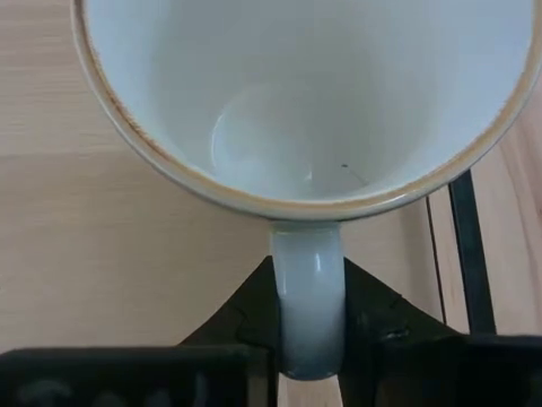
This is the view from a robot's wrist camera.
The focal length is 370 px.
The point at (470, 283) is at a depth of 6in.
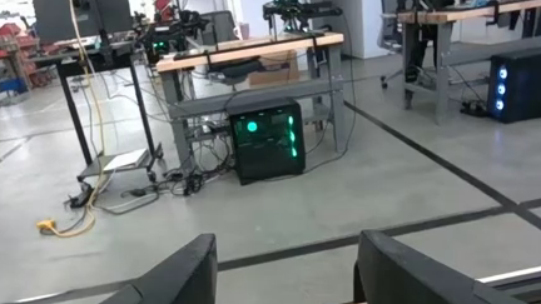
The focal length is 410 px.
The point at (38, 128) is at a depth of 180in.
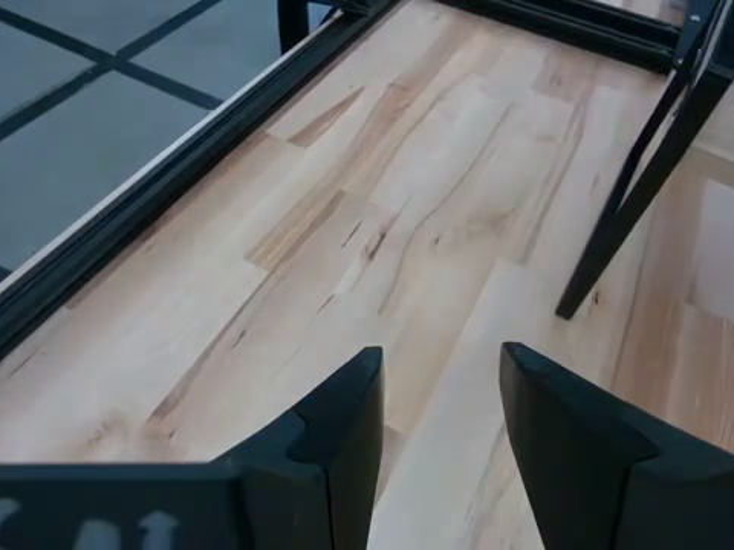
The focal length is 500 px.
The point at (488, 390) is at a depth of 11in.
